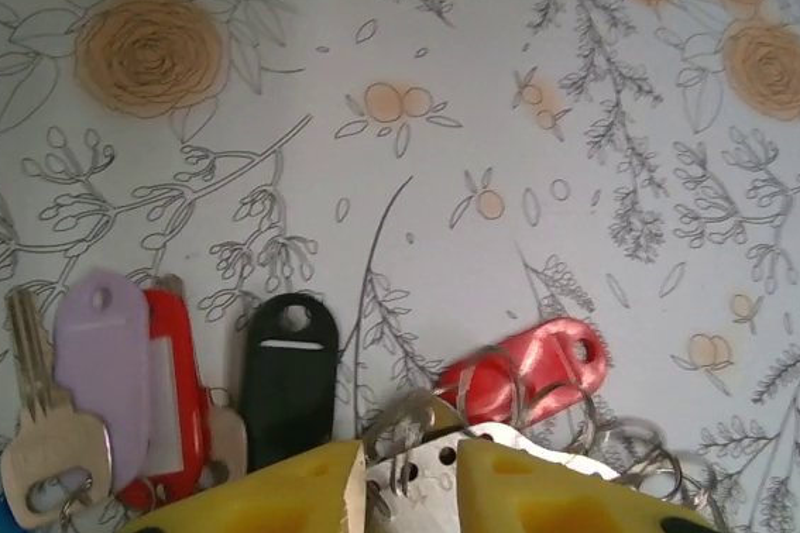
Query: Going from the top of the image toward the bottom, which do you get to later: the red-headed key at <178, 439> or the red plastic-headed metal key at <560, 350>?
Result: The red-headed key.
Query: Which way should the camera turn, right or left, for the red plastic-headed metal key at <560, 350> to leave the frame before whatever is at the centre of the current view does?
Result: Left.
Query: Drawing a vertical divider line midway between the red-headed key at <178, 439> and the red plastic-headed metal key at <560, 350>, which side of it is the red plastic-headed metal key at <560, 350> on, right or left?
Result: Right.
